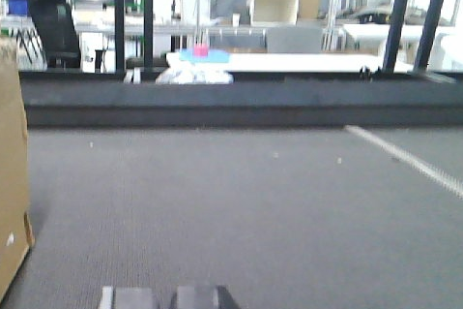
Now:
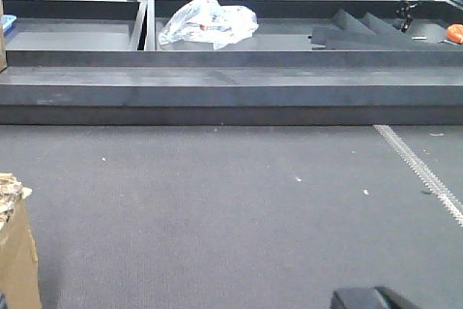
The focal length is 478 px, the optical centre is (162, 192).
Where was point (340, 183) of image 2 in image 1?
[315, 156]
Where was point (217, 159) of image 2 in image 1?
[199, 144]
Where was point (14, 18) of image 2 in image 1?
hidden
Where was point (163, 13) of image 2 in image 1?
[148, 78]
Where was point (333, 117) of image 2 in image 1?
[306, 118]
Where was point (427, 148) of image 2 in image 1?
[394, 137]
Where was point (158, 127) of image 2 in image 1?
[143, 128]
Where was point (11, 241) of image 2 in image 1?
[4, 84]
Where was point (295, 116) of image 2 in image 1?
[270, 117]
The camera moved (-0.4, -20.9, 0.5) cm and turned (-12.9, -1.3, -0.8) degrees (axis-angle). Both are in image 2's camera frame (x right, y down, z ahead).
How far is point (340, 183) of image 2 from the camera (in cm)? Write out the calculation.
Match in image 1: (315, 156)
Lens distortion: small
With the camera's turn undone = (315, 156) rotated by (12.9, 1.3, 0.8) degrees = (335, 46)
Disparity in y = 46 − 183 = -137 px
Pixels from centre = 46 − 192 = -146 px
Depth = (focal length × move down − pixels from centre × move ahead) / disparity = (478 × (-20.9) − (-146) × 0.5) / (-137) = (-9990.2 − (-73)) / (-137) = -9917.2 / (-137) = 72.4 cm
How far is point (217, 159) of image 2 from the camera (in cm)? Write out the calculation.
Match in image 1: (199, 144)
Lens distortion: small
With the camera's turn undone = (199, 144) rotated by (12.9, 1.3, 0.8) degrees = (214, 31)
Disparity in y = 31 − 159 = -128 px
Pixels from centre = 31 − 192 = -161 px
Depth = (focal length × move down − pixels from centre × move ahead) / disparity = (478 × (-20.9) − (-161) × 0.5) / (-128) = (-9990.2 − (-80.5)) / (-128) = -9909.7 / (-128) = 77.4 cm
